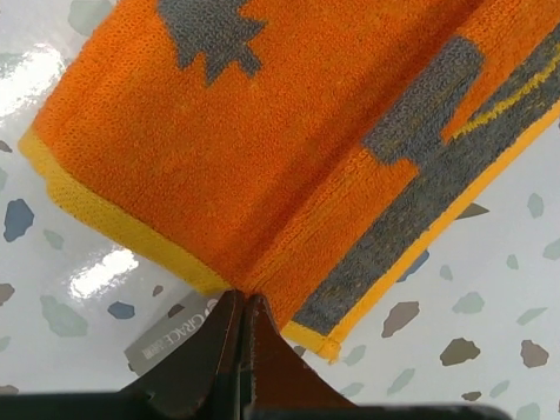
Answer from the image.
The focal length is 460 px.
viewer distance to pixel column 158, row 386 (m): 0.075
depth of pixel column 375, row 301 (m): 0.186
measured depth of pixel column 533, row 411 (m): 0.232
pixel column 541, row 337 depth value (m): 0.218
